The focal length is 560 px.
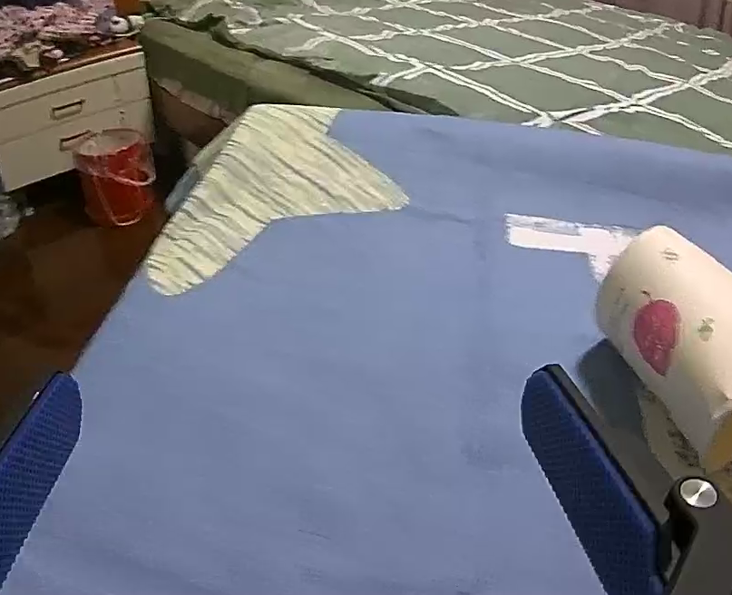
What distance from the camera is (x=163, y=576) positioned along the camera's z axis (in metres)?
0.148

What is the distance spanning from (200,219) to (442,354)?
0.525 ft

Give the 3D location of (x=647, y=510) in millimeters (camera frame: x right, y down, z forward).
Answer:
(42, 32, 71)

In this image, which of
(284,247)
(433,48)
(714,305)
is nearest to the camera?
(714,305)

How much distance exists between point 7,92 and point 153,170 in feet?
1.804

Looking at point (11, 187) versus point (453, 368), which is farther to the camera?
point (11, 187)

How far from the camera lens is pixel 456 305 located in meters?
0.250

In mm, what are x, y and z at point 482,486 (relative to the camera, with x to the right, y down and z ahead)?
(40, 64, 179)

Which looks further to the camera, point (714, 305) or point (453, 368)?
point (453, 368)

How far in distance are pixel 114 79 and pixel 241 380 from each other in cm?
174.4

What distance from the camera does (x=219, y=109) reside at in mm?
1392

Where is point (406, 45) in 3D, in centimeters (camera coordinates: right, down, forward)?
(11.2, -61.1, 127.3)

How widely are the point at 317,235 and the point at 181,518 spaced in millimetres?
166

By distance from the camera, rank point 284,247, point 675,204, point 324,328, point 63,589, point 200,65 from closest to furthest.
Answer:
point 63,589, point 324,328, point 284,247, point 675,204, point 200,65

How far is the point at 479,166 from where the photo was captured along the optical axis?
33.3 cm

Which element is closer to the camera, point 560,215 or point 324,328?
point 324,328

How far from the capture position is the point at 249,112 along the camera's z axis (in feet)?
1.188

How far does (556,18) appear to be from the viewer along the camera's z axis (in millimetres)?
1693

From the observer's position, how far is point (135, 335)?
0.748 ft

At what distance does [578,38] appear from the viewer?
1.467 meters

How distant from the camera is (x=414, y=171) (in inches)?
12.90

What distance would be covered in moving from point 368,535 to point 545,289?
0.147m

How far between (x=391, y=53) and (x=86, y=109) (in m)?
1.051
